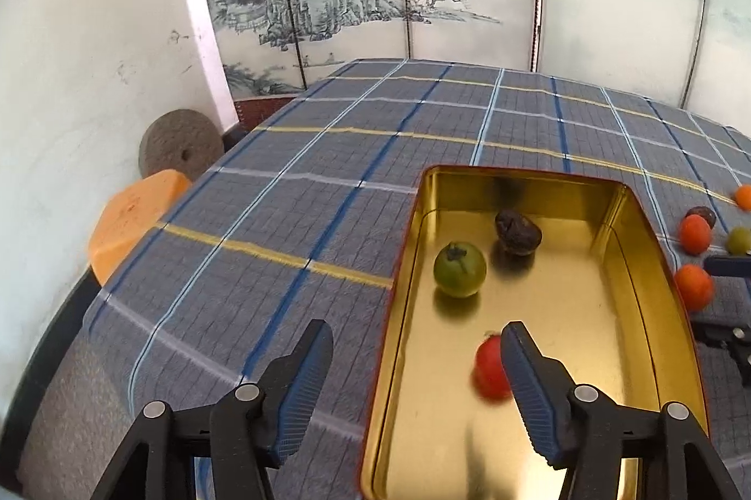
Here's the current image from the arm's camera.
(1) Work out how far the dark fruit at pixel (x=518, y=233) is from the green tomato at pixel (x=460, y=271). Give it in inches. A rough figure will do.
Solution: ~2in.
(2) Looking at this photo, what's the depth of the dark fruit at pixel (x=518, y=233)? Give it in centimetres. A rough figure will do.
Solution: ~23cm.
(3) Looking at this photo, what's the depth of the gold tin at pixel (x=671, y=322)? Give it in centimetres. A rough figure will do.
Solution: ~16cm.
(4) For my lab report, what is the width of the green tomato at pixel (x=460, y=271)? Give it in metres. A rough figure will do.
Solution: ~0.03m.
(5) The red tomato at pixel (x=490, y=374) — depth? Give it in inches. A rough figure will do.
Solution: ~7in.
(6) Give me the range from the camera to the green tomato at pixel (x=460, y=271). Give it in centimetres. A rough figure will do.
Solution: ~21cm.
